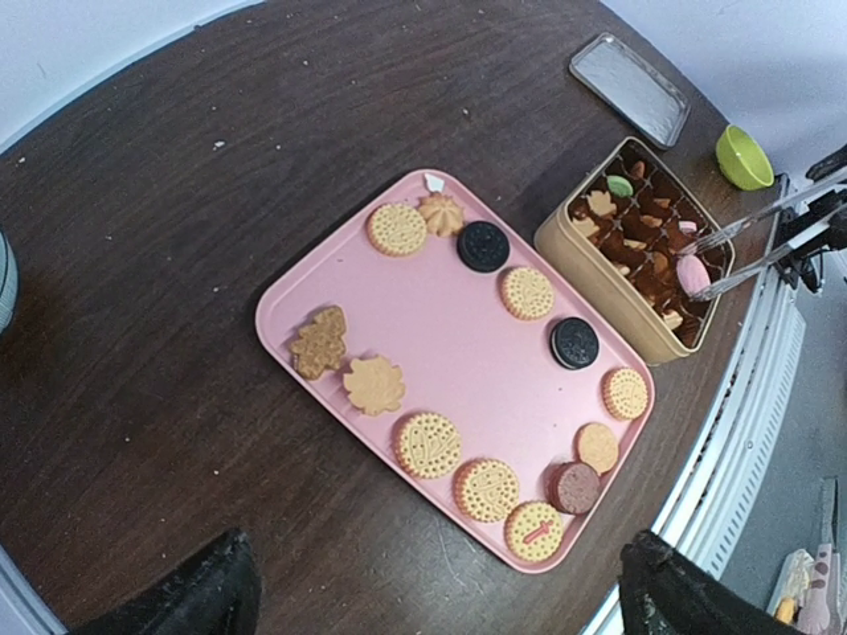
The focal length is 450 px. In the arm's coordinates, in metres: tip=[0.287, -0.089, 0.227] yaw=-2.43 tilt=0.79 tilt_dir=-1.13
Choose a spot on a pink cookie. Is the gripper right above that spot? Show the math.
Pink cookie: at (692, 274)
Going straight down, the gripper lands at: (357, 503)
Error right in the image ≈ 0.293 m
Error up in the image ≈ 0.194 m
Image right, in the arm's axes = (cos(yaw), sin(yaw)) = (cos(-2.43), sin(-2.43)) = (-0.757, -0.653)
Image up, in the arm's axes = (-sin(yaw), cos(yaw)) = (0.653, -0.757)
Move = error right × image right + error up × image up = 0.293 × (-0.757, -0.653) + 0.194 × (0.653, -0.757) = (-0.095, -0.338) m
New position = tip + move = (0.287, -0.089) + (-0.095, -0.338) = (0.192, -0.427) m
Distance to move = √((-0.095)² + (-0.338)²) = 0.351 m
Lined up (within 0.02 m)? 0.351 ≥ 0.02, so no
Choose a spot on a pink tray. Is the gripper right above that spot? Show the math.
Pink tray: at (481, 367)
Going straight down, the gripper lands at: (357, 503)
Error right in the image ≈ 0.092 m
Error up in the image ≈ 0.107 m
Image right, in the arm's axes = (cos(yaw), sin(yaw)) = (cos(-2.43), sin(-2.43)) = (-0.757, -0.653)
Image up, in the arm's axes = (-sin(yaw), cos(yaw)) = (0.653, -0.757)
Move = error right × image right + error up × image up = 0.092 × (-0.757, -0.653) + 0.107 × (0.653, -0.757) = (0.000, -0.141) m
New position = tip + move = (0.287, -0.089) + (0.000, -0.141) = (0.287, -0.230) m
Distance to move = √(0.000² + (-0.141)²) = 0.141 m
Lined up (within 0.02 m)? 0.141 ≥ 0.02, so no
